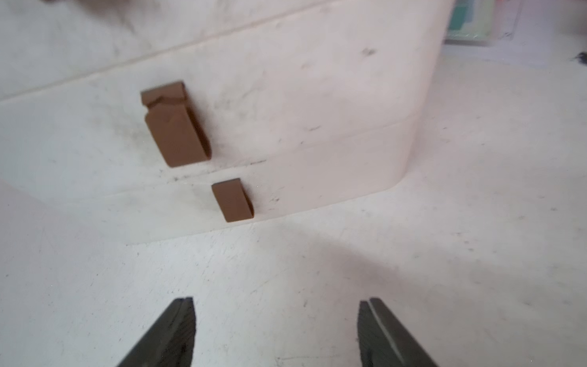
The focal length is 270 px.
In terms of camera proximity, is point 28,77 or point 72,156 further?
point 72,156

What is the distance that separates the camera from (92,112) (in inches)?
4.52

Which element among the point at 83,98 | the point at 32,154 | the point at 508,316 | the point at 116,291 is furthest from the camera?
the point at 116,291

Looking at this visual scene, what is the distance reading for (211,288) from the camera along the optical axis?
0.205m

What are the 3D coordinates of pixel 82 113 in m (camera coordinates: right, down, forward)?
(-0.095, -0.030, 0.114)

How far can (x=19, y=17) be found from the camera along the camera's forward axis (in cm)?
8.1

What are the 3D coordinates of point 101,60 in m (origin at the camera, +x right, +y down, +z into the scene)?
(-0.074, -0.044, 0.097)

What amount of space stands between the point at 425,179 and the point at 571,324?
0.111m

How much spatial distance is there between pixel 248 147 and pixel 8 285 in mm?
268

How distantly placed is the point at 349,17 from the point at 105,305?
0.832 ft

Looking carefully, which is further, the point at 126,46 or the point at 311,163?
the point at 311,163

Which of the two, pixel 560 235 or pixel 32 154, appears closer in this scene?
pixel 32 154

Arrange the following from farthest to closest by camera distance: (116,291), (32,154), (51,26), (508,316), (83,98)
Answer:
(116,291)
(508,316)
(32,154)
(83,98)
(51,26)

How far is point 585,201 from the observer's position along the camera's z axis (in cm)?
19.6

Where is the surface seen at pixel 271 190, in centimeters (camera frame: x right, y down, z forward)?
(-1.6, 0.4, 19.0)

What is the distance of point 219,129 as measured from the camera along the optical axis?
0.440 ft

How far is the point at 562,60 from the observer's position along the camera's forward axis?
258 millimetres

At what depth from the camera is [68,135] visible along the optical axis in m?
0.123

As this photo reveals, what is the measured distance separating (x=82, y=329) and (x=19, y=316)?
68 millimetres

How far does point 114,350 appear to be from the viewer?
0.195 m

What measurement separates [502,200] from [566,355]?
0.089 metres

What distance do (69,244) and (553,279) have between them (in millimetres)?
380

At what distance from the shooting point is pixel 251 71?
0.360 ft
